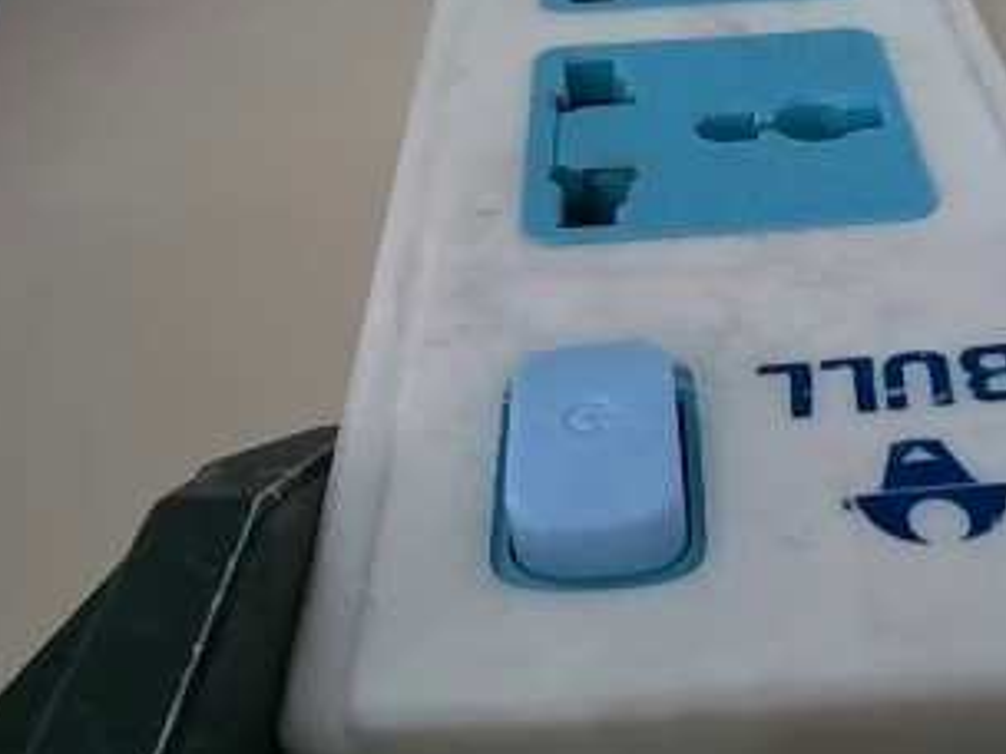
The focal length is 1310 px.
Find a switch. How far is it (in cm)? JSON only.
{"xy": [590, 481], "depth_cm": 7.6}
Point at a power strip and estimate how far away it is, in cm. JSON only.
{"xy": [782, 573], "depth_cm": 7.4}
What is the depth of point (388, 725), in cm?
6.8
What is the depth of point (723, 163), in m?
0.11
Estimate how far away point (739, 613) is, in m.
0.07
